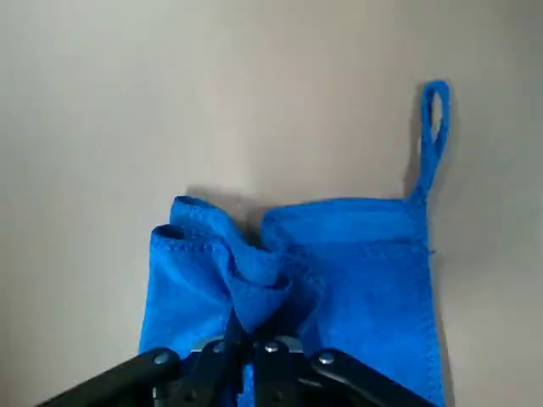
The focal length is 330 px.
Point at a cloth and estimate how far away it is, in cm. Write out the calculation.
Position in the image: (336, 275)
Opposite edges: (151, 237), (427, 243)
Span in the image = √((427 - 151)² + (243 - 237)²) = 276 px
Physical span ≈ 12.2 cm
Distance = focal length × physical span / span in the image = 330 × 12.2 / 276 = 14.6 cm
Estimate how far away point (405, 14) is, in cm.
12.2
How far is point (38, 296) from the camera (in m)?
0.200
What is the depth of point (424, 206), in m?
0.135
